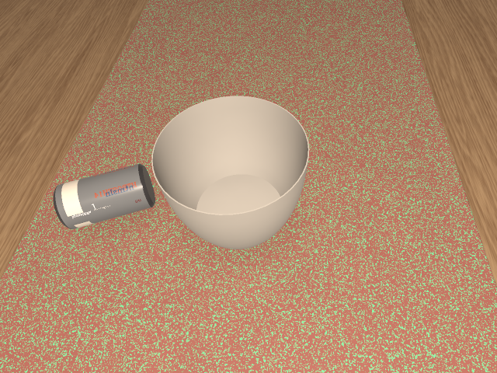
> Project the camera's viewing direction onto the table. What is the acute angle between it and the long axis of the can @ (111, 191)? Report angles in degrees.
78°.
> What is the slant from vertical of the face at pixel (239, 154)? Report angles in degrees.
18°.
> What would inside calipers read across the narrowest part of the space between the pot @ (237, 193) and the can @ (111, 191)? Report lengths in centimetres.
4.0 centimetres.
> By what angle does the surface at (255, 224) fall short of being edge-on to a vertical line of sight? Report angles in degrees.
3°.
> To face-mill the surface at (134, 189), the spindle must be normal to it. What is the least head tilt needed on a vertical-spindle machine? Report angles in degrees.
43°.
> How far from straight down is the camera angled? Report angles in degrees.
36°.
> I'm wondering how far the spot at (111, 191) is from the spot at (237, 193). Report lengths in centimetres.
17.7 centimetres.
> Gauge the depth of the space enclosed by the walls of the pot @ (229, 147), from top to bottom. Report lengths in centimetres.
13.3 centimetres.
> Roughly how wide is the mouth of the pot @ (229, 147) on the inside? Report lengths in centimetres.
17.8 centimetres.
